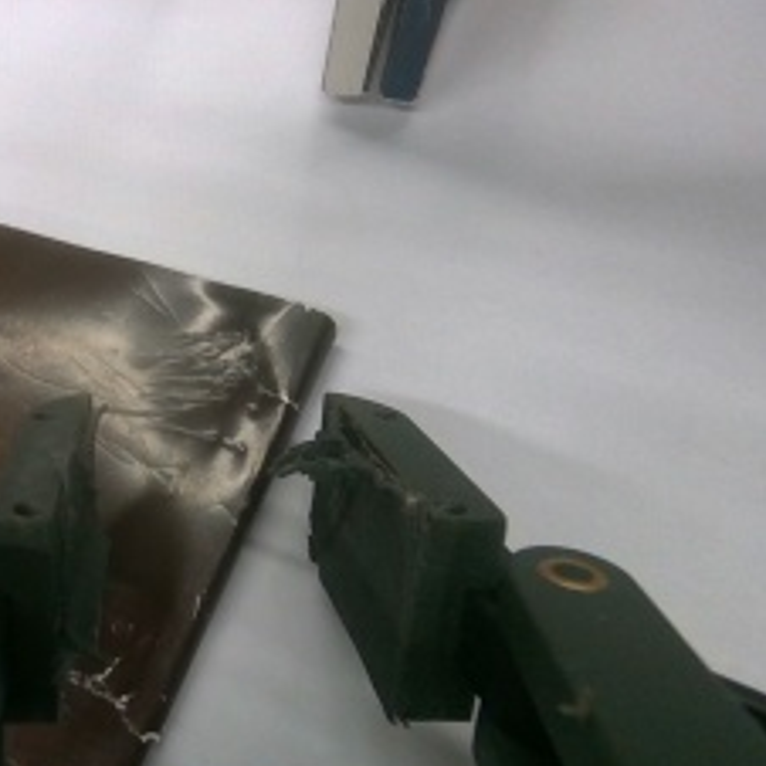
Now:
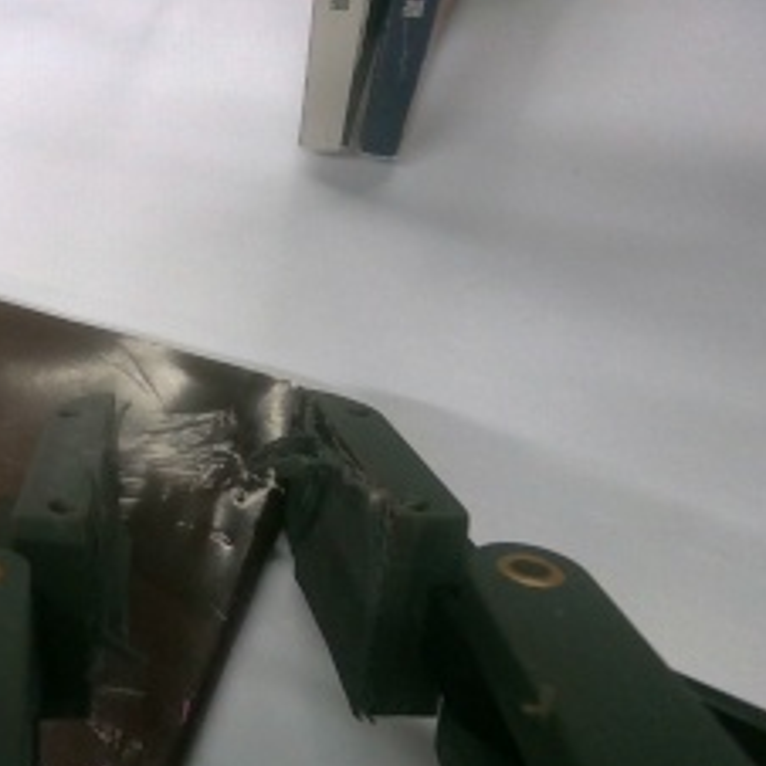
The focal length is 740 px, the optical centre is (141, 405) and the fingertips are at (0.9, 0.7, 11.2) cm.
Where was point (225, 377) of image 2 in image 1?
[242, 300]
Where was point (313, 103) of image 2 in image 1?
[338, 48]
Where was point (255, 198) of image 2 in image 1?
[278, 142]
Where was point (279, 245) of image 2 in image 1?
[301, 187]
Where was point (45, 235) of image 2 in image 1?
[68, 172]
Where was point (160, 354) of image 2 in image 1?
[180, 281]
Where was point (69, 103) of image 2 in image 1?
[94, 51]
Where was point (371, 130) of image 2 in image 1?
[392, 76]
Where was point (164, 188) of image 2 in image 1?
[188, 130]
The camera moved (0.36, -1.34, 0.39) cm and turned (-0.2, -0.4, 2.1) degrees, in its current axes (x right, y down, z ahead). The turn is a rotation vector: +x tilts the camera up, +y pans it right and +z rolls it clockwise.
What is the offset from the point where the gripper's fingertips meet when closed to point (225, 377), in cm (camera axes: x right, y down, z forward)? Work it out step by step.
Same point in image 1: (242, 300)
Lens distortion: small
Without the rotation = (242, 300) rotated by (0.2, 0.4, -2.1) degrees = (243, 294)
Disparity in y = 294 - 377 = -83 px
Pixels from centre = 294 - 405 = -111 px
Depth = (focal length * move down - pixels from centre * move ahead) / disparity = (740 * (-1.34) - (-111) * 0.39) / (-83) = (-991.6 - (-43.29)) / (-83) = -948.31 / (-83) = 11.4 cm
Right of the camera = (x - centre x) * depth / focal length = (225 - 141) * 11.4 / 740 = 1.3 cm
Down from the camera = (y - centre y) * depth / focal length = (377 - 405) * 11.4 / 740 = -0.4 cm
From the fingertips = (right, down, depth) - fingertips = (1.3, -0.4, 11.4) - (0.9, 0.7, 11.2) = (0.4, -1.1, 0.2) cm
Between the fingers? yes
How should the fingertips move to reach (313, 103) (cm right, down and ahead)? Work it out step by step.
Same point in image 1: (338, 48)
Lens distortion: small
Without the rotation = (338, 48) rotated by (0.2, 0.4, -2.1) degrees = (331, 37)
Disparity in y = 37 - 103 = -66 px
Pixels from centre = 37 - 405 = -368 px
Depth = (focal length * move down - pixels from centre * move ahead) / disparity = (740 * (-1.34) - (-368) * 0.39) / (-66) = (-991.6 - (-143.52)) / (-66) = -848.08 / (-66) = 12.8 cm
Right of the camera = (x - centre x) * depth / focal length = (313 - 141) * 12.8 / 740 = 3.0 cm
Down from the camera = (y - centre y) * depth / focal length = (103 - 405) * 12.8 / 740 = -5.2 cm
From the fingertips = (right, down, depth) - fingertips = (3.0, -5.2, 12.8) - (0.9, 0.7, 11.2) = (2.1, -5.9, 1.6) cm
Between the fingers? no
